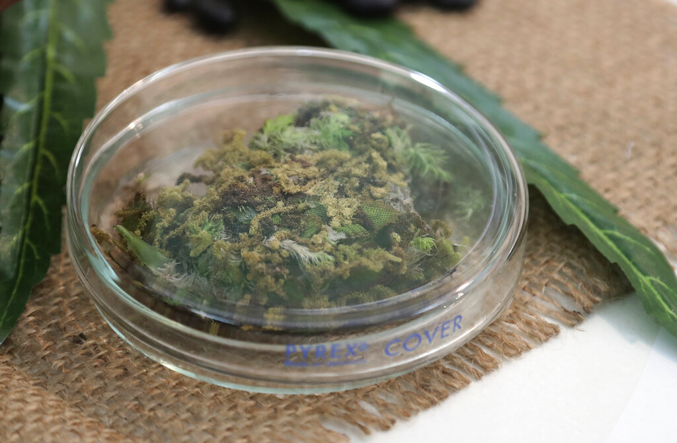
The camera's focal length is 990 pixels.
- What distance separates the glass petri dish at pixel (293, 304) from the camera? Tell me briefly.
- The camera sees the glass petri dish at pixel (293, 304) at a depth of 199 millimetres.
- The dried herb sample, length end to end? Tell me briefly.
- In real life, the dried herb sample is about 81 millimetres long.
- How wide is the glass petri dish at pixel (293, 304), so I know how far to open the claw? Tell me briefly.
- To grasp the glass petri dish at pixel (293, 304), the gripper must open about 98 millimetres.
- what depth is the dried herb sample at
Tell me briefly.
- The distance from the camera to the dried herb sample is 210 millimetres.
